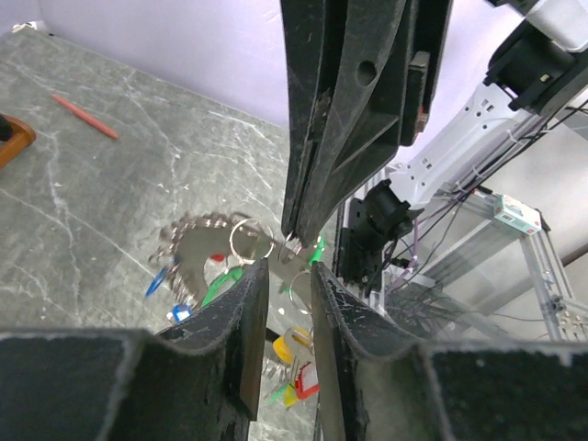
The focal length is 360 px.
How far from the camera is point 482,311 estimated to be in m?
1.023

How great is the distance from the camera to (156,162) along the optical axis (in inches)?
24.62

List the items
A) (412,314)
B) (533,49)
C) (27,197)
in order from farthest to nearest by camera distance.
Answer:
(412,314) > (27,197) > (533,49)

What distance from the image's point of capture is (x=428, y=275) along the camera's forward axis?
116.4 centimetres

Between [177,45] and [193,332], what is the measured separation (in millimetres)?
807

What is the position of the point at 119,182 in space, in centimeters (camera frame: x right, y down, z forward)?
(-27.8, -6.5, 57.5)

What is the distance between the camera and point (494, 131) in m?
0.450

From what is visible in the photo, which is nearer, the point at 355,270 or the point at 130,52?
the point at 355,270

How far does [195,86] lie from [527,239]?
2.906ft

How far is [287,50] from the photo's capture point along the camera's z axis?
0.154 meters

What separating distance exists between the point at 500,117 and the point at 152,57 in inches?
27.24

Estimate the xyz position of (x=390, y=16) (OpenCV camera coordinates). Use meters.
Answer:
(0.035, -0.075, 0.130)

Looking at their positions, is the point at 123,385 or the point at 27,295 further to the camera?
the point at 27,295

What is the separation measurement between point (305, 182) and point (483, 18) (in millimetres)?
658

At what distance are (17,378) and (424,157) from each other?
553mm

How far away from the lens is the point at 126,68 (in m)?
0.743

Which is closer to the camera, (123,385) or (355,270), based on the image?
(123,385)

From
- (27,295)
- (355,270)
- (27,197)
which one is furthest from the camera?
(355,270)

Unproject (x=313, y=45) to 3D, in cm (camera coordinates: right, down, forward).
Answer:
(0.9, -7.3, 14.8)

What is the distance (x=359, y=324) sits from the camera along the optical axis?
8.1 cm

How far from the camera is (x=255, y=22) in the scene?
0.688 m

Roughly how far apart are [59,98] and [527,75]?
71.8cm

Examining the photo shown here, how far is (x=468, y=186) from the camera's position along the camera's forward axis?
0.857 m
